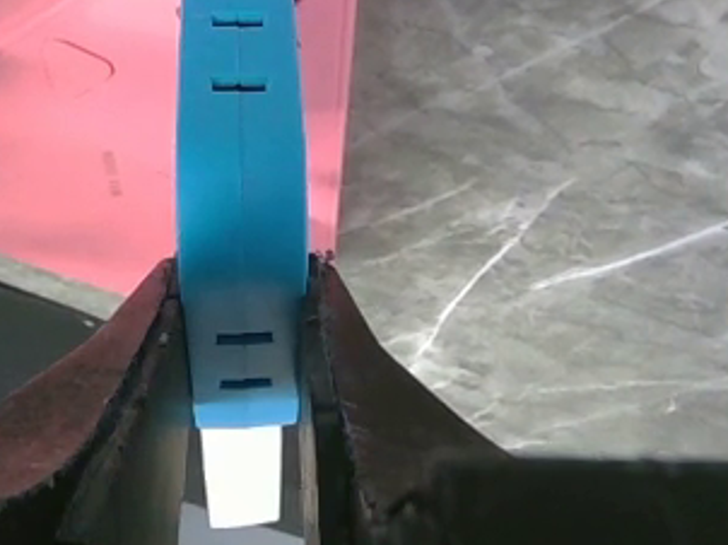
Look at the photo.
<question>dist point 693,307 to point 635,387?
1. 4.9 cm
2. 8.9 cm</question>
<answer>1</answer>
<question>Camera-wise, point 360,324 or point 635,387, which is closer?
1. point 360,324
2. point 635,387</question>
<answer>1</answer>
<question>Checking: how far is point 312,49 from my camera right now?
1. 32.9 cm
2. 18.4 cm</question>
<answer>2</answer>
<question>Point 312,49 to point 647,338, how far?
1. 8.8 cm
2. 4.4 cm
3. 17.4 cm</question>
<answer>3</answer>
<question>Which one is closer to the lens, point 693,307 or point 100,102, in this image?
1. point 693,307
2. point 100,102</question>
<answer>2</answer>
